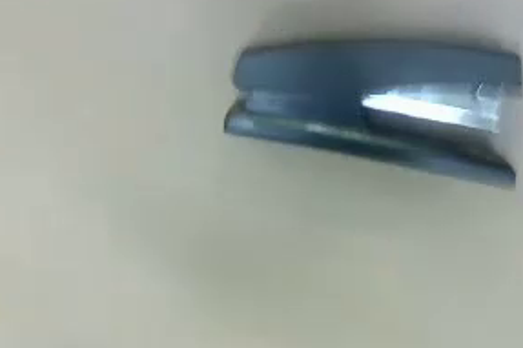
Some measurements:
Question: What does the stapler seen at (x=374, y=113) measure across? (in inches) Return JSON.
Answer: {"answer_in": 1.9}

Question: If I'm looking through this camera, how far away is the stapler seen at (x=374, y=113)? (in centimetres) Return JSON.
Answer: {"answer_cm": 25.2}

